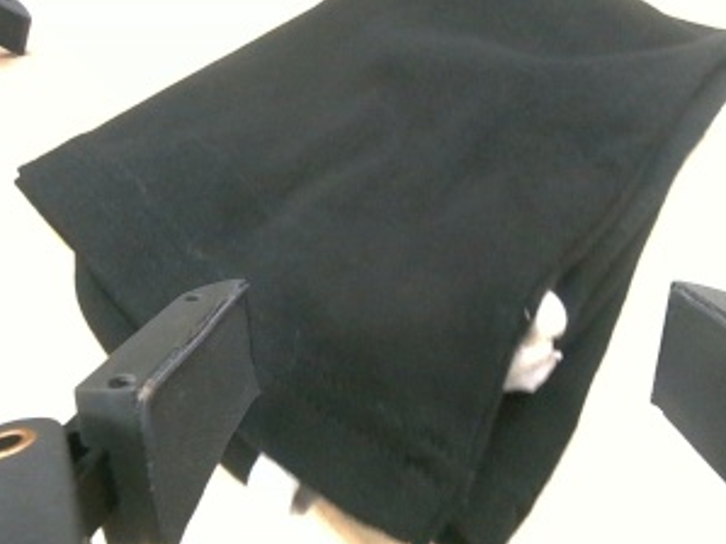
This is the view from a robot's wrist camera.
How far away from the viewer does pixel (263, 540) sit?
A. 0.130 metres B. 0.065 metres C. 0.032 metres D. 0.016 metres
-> A
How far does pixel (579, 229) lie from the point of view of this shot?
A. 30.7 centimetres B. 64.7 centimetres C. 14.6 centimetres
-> C
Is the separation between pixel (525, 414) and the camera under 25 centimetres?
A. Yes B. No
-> A
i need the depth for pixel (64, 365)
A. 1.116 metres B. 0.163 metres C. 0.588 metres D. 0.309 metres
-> B
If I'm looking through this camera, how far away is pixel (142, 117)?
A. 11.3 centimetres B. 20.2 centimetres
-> B
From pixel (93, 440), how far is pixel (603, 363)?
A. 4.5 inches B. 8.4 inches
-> A
